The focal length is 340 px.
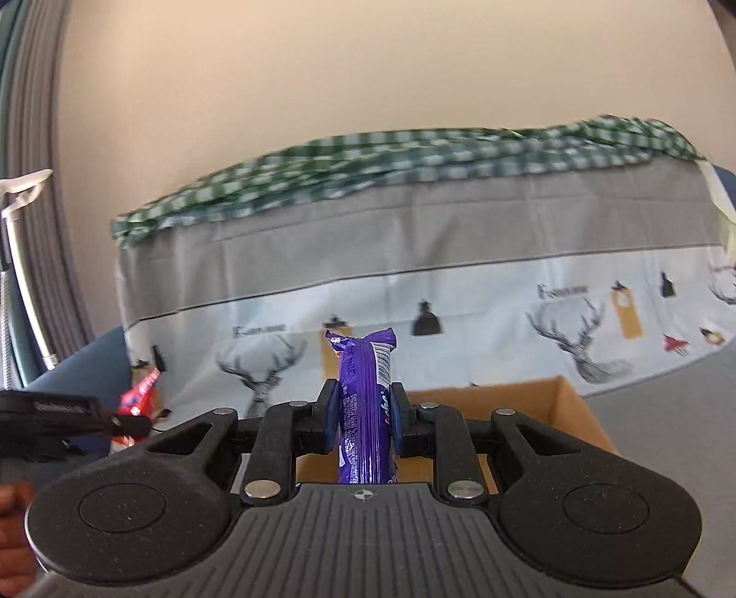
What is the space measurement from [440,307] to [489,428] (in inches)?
21.38

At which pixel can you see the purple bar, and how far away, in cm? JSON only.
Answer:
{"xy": [366, 414], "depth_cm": 12.0}

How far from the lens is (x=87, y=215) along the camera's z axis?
0.780 metres

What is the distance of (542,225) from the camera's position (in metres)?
0.612

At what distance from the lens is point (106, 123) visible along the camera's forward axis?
2.296 ft

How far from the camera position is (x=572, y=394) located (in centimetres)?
30.8

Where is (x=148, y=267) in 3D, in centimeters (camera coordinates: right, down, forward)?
(-47.1, -9.2, 64.0)

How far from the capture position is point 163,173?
760mm

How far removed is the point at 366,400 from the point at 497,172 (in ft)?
2.065

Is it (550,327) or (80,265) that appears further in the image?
(80,265)

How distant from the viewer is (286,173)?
0.611 m

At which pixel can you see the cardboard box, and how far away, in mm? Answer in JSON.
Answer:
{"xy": [571, 414], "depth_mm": 307}

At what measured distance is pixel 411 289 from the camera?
61.6cm

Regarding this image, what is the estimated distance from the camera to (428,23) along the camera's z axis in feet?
2.137

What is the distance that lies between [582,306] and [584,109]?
1.849ft

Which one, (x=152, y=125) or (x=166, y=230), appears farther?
(x=152, y=125)

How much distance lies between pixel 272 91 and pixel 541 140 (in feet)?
2.116

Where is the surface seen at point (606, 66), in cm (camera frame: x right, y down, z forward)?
(71.6, -71.9, 62.8)

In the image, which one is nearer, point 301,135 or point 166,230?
point 166,230
